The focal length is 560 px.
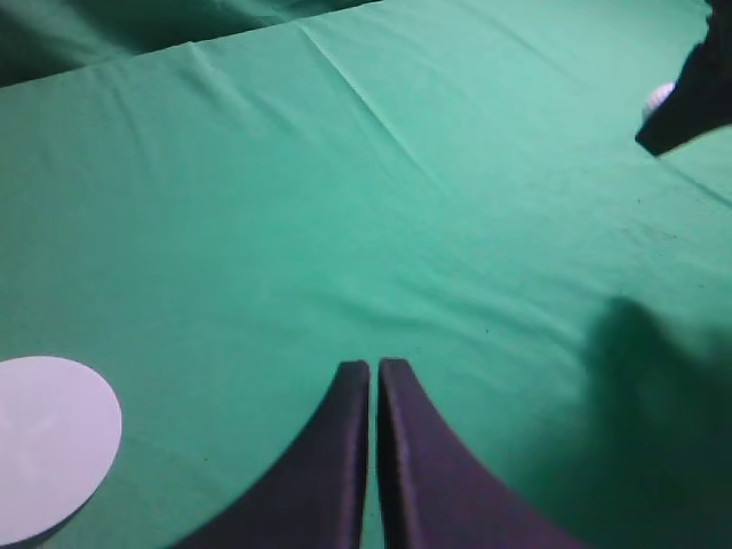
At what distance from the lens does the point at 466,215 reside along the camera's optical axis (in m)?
0.487

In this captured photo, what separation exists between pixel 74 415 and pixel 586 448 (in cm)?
32.4

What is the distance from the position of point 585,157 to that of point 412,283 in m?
0.231

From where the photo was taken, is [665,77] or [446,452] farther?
[665,77]

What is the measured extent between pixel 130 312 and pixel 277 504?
0.382 m

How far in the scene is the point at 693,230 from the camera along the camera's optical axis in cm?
48.1

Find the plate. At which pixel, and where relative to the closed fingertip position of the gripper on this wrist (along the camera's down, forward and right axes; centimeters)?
[52,442], offset (8.2, 22.6, -19.4)

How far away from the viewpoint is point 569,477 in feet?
1.138

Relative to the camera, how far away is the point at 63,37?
0.608 metres

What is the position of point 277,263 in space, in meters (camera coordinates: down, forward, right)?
(0.007, 0.448, -0.071)

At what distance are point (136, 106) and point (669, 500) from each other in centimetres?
55.8

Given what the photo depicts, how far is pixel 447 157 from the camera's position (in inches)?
21.08

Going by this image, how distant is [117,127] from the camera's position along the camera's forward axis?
55.0cm

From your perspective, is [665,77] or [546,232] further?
[665,77]

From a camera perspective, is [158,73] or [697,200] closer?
[697,200]

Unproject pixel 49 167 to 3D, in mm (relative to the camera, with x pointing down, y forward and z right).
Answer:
(-79, 512, -285)

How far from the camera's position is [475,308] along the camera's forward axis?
425 millimetres

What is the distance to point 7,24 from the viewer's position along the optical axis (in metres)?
0.573
